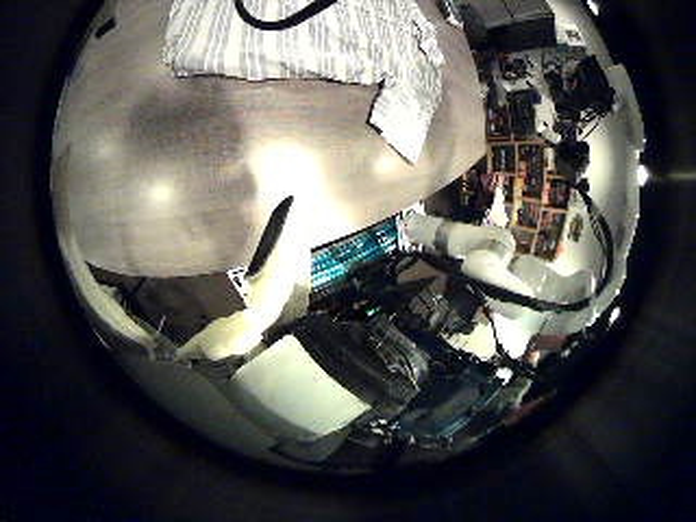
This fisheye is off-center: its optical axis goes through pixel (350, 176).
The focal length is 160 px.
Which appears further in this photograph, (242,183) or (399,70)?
(399,70)

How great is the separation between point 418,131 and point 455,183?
2.140m

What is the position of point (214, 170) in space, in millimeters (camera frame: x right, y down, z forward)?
(-193, -7, 190)

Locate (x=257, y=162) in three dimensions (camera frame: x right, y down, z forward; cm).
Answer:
(-13.7, -2.1, 22.3)

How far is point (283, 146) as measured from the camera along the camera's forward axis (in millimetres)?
241

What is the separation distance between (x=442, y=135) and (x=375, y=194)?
0.304 meters

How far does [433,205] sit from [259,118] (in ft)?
6.536

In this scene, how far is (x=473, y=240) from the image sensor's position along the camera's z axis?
315 millimetres

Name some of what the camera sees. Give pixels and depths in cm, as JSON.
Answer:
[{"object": "shirt", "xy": [294, 40], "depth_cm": 21.7}, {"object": "bare table", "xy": [218, 164], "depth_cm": 19.3}]

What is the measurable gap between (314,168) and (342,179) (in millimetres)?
56

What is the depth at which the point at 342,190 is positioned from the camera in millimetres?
297

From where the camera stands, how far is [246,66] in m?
0.182

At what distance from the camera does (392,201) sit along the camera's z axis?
0.361m

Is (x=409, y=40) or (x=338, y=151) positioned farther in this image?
(x=409, y=40)

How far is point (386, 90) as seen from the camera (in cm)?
31.4

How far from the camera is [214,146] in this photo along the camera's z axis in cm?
18.8

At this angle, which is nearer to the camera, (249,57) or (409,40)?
(249,57)

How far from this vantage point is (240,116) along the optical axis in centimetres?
20.4
